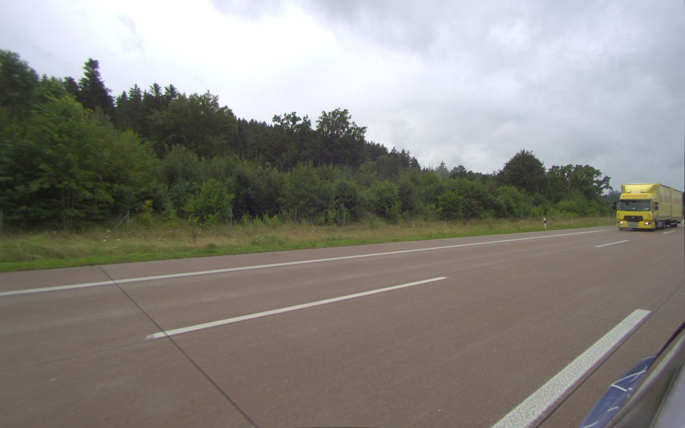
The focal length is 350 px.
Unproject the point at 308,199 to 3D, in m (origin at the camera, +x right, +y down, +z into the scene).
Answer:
(-2.73, -0.93, 33.22)

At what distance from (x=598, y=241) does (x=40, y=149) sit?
29104mm

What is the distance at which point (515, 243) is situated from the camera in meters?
16.6

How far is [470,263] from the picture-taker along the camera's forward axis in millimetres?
9939

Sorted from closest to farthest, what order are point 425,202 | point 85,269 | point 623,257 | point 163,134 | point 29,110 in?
point 85,269
point 623,257
point 29,110
point 425,202
point 163,134

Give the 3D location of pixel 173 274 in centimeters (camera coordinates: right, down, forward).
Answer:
(-373, 140, 801)

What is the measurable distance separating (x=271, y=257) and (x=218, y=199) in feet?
58.3

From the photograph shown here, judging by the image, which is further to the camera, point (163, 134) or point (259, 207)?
point (163, 134)

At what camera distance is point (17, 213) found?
1826cm

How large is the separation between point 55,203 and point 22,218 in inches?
64.2

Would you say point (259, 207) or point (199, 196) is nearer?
point (199, 196)

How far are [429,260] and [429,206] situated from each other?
35353 mm

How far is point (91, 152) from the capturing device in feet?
66.8

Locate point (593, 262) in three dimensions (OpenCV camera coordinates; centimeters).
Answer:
(746, 148, 1033)

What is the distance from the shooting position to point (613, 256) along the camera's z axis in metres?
11.7

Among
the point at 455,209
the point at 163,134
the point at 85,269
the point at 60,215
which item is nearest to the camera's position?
the point at 85,269

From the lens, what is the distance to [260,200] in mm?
34630

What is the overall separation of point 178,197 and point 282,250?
1731cm

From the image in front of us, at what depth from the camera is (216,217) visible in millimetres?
29538

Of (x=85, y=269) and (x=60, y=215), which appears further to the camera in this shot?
(x=60, y=215)

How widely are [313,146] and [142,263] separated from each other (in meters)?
59.3

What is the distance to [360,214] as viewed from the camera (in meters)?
36.3

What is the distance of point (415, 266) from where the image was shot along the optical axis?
9375 mm
